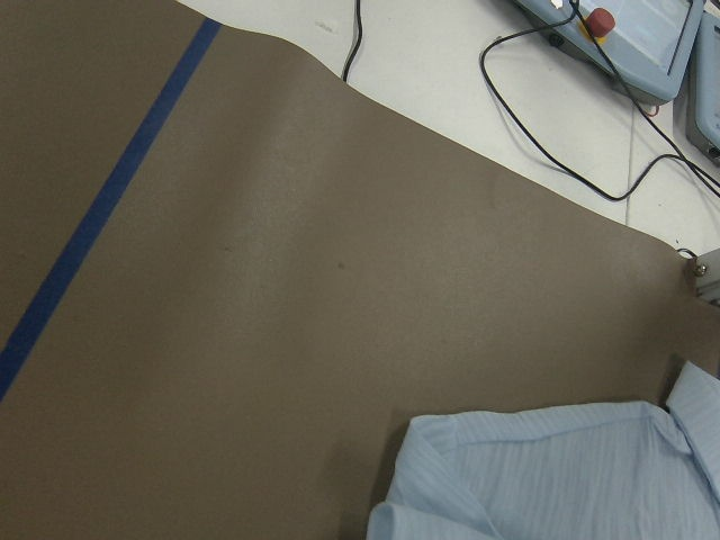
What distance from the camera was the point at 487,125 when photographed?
0.511 metres

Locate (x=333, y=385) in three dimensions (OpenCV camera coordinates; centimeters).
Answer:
(-1.3, 5.6, 26.0)

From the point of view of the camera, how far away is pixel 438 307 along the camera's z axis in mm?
298

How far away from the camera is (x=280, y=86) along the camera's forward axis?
0.310 metres

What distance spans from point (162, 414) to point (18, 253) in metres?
0.095

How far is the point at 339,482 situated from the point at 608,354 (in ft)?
0.626

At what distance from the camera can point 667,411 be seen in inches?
12.96

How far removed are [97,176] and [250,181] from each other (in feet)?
0.243

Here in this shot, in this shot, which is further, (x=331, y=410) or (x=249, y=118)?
(x=249, y=118)

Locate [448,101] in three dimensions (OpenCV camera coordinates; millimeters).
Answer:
(84, -164, 502)

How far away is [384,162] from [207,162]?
0.104 m

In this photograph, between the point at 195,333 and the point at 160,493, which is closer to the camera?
the point at 160,493

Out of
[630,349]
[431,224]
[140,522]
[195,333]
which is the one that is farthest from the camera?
[630,349]

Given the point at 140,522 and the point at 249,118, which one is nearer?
the point at 140,522

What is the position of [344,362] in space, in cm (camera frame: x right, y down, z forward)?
(-0.8, 4.6, 26.7)

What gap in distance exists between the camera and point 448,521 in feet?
0.814

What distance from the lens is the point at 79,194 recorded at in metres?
0.248

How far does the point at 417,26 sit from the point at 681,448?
16.97 inches

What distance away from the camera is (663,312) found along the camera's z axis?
0.357 m

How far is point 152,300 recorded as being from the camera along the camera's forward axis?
9.58 inches

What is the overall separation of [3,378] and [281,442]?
0.118 metres

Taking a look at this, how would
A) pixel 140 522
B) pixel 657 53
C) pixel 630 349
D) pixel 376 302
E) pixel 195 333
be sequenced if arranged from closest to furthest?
1. pixel 140 522
2. pixel 195 333
3. pixel 376 302
4. pixel 630 349
5. pixel 657 53

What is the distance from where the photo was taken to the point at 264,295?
0.264m
